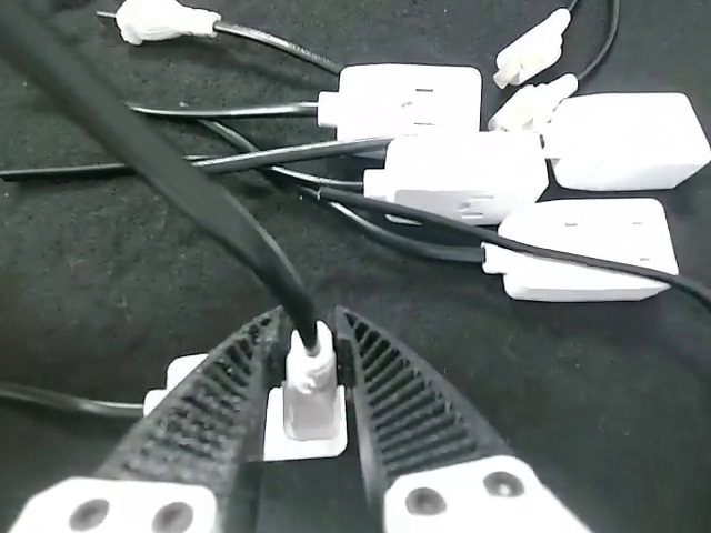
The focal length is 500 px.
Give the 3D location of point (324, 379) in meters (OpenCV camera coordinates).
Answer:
(-0.010, 0.028, 0.123)

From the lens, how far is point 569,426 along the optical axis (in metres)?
0.16

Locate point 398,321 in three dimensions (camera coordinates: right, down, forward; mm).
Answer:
(12, 19, 177)

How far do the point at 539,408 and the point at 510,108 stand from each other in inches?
4.45

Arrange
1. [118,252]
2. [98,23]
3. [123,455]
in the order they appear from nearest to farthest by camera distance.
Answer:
[123,455] → [118,252] → [98,23]

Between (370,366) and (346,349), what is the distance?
0.01 m

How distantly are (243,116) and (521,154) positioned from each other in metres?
0.11

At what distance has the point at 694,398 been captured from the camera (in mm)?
166

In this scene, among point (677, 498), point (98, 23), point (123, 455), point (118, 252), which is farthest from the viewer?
point (98, 23)

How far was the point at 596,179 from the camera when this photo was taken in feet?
0.65

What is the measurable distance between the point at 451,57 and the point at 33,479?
0.23 meters

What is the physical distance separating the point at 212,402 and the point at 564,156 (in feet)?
0.51

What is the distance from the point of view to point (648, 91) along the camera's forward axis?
0.719 ft

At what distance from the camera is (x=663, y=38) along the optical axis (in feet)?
0.76

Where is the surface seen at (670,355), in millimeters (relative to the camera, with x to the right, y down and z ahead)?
(103, 30, 170)

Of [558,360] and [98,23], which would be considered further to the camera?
[98,23]

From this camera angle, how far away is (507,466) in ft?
0.27

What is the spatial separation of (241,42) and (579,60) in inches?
6.03

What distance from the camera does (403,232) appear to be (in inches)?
7.56

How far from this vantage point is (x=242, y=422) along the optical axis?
93mm

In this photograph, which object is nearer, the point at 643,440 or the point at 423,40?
the point at 643,440

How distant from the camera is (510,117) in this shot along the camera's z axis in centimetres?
19.6

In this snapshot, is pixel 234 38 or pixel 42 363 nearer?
pixel 42 363
